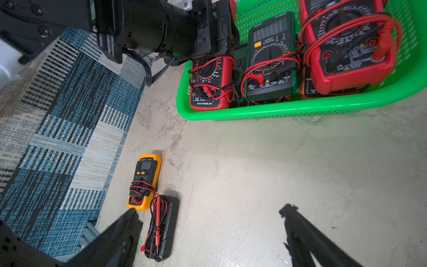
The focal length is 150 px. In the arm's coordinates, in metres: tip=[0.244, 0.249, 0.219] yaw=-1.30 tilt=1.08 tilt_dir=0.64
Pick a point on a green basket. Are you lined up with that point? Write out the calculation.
Green basket: at (299, 110)
Going straight down, the gripper lands at: (281, 220)
Error right in the picture ≈ 0.067 m
Error up in the picture ≈ 0.116 m
Picture right, in the arm's axes = (cos(yaw), sin(yaw)) = (cos(-1.30), sin(-1.30)) = (0.267, -0.964)
Picture up, in the arm's axes = (-sin(yaw), cos(yaw)) = (0.964, 0.267)
Move = error right * picture right + error up * picture up = 0.067 * (0.267, -0.964) + 0.116 * (0.964, 0.267) = (0.130, -0.034) m
Goal = tip + move = (0.244, 0.249) + (0.130, -0.034) = (0.374, 0.215) m
Length of the move = sqrt(0.130^2 + (-0.034)^2) = 0.134 m
Lined up (within 0.02 m)? 0.134 >= 0.02, so no
